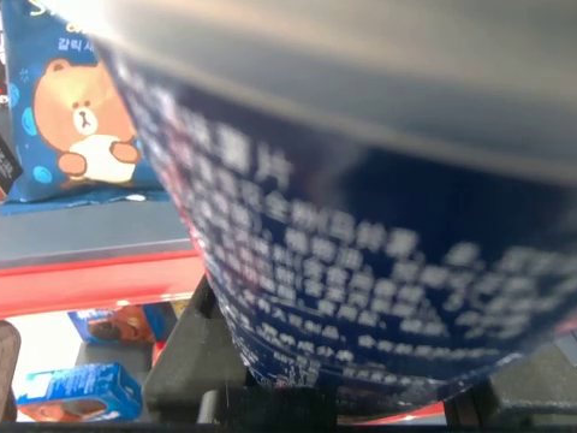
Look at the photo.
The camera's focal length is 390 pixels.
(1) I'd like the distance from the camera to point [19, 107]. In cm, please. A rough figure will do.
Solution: 30 cm.
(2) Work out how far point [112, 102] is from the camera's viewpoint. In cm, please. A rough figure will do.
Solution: 29 cm.
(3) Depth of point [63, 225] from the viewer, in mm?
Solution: 331 mm.
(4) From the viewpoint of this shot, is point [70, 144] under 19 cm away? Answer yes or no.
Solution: No.
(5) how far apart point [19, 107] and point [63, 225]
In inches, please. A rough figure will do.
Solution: 4 in.
